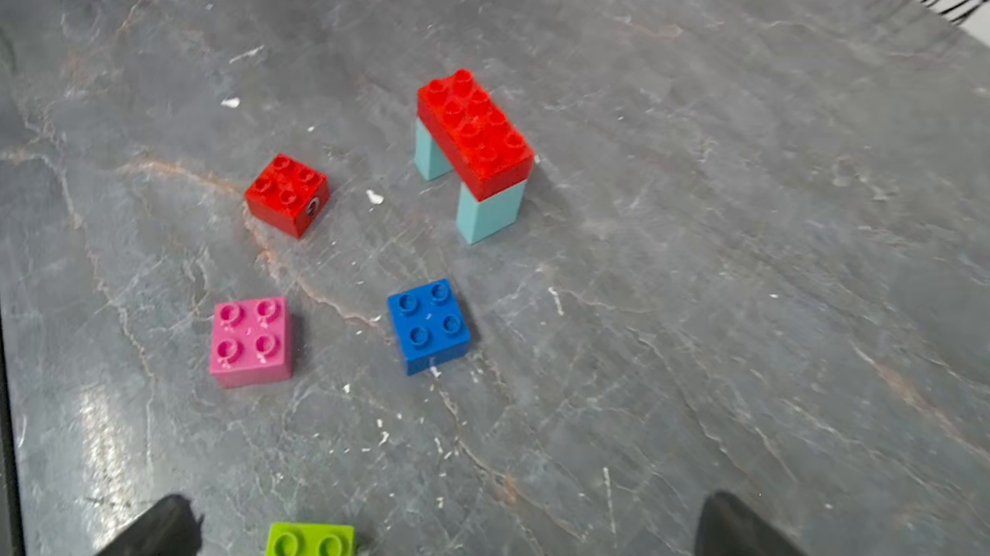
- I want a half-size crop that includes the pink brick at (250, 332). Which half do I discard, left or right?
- Right
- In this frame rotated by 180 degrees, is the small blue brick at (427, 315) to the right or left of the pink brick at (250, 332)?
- Left
